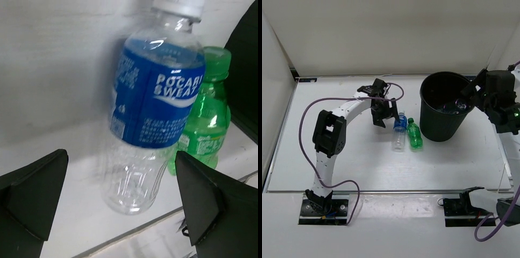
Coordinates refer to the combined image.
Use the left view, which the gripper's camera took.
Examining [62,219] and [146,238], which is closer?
[62,219]

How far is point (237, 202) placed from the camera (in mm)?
63

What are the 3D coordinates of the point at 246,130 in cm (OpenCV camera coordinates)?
(12.4, 0.2, 22.2)

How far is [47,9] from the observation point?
126 mm

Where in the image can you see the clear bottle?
(153, 107)

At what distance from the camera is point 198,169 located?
0.341ft

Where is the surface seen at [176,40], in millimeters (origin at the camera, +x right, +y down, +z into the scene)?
(31, -57, 137)

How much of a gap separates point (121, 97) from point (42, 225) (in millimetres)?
94

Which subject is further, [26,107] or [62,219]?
[62,219]

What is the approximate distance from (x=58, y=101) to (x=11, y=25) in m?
0.061

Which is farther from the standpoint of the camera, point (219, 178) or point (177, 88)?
point (177, 88)

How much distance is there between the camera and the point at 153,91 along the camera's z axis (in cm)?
13.7

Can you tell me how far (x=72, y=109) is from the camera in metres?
0.179

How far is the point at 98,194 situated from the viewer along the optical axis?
11.04 inches

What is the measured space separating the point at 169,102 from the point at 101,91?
6.6 cm

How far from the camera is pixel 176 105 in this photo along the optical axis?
0.144m

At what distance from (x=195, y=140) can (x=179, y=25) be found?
0.355ft

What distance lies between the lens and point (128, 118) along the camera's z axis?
0.153 metres
